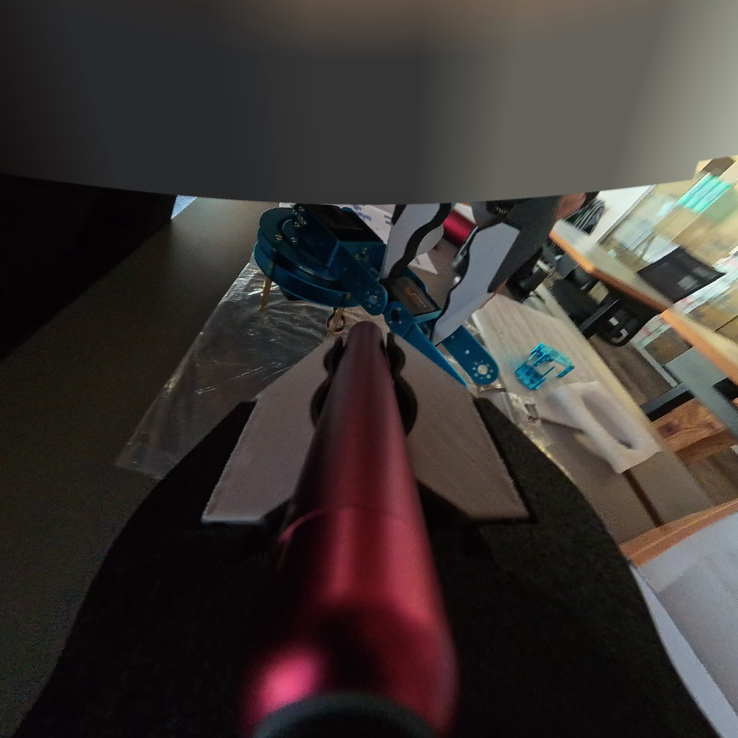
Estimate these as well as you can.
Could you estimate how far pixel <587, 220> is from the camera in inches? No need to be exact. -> 118 inches
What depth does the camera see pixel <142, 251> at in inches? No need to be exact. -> 12 inches
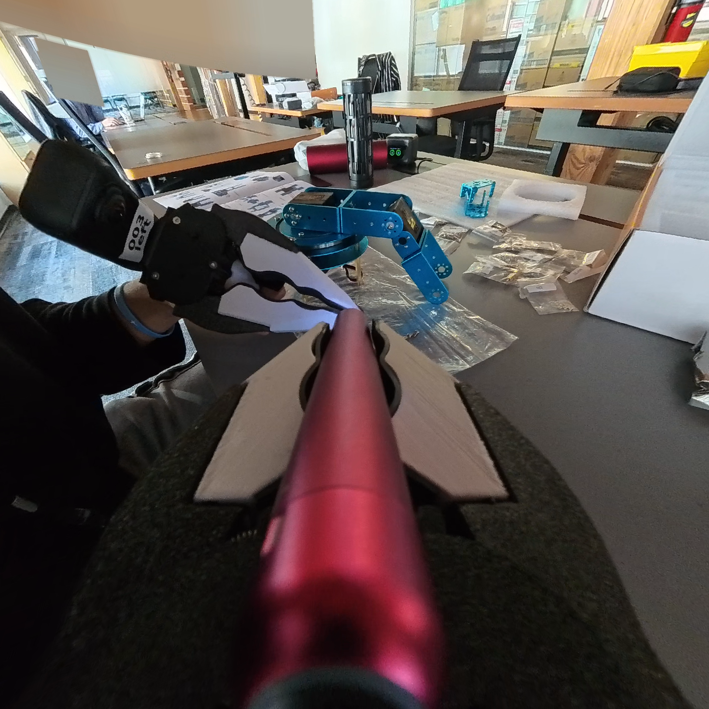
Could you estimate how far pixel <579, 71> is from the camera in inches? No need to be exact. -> 121 inches
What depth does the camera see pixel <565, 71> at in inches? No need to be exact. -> 124 inches
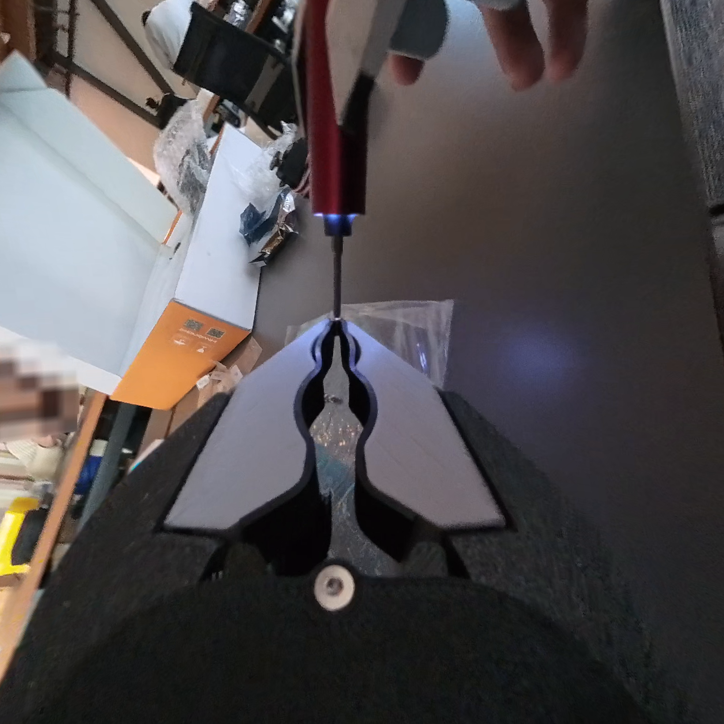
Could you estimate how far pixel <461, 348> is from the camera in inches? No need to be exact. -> 7 inches
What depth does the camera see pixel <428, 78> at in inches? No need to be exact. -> 11 inches
